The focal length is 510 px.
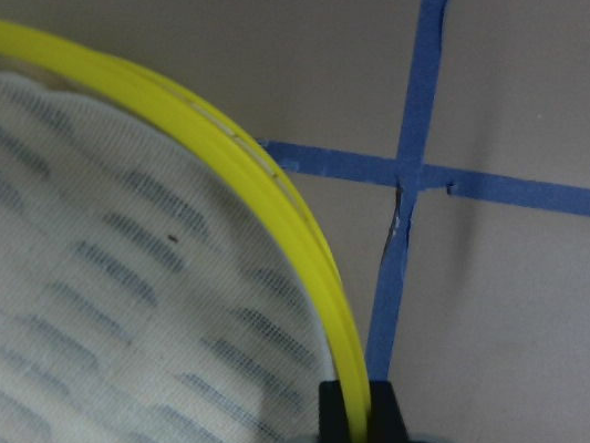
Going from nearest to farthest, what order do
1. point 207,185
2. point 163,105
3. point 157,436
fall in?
point 163,105 → point 207,185 → point 157,436

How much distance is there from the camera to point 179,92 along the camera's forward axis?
0.17 meters

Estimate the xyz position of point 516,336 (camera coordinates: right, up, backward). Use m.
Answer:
(0.085, -0.044, -0.192)

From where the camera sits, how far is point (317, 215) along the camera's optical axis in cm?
18.6

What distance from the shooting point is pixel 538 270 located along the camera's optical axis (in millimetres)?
188

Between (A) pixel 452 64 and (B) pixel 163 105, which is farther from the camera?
(A) pixel 452 64

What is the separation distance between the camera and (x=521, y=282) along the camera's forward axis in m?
0.19

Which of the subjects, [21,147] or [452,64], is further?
[452,64]

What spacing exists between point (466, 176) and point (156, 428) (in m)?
0.14

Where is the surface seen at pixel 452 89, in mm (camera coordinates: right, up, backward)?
(56, 47, -178)

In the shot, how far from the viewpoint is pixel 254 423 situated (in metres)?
0.17

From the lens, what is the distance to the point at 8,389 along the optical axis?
0.18 metres

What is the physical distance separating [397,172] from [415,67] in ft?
0.12

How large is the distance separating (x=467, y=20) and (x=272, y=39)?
68 millimetres

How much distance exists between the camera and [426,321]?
0.19 metres

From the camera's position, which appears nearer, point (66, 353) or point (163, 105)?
point (163, 105)

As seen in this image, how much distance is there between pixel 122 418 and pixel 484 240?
142mm

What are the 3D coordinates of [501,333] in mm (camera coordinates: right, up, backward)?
(79, -43, -192)

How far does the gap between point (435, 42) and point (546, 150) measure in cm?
5.6

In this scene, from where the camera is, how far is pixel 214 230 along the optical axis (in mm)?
157

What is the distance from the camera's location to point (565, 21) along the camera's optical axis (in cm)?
17.4

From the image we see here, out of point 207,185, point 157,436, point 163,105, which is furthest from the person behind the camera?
point 157,436

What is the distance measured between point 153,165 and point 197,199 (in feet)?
0.05
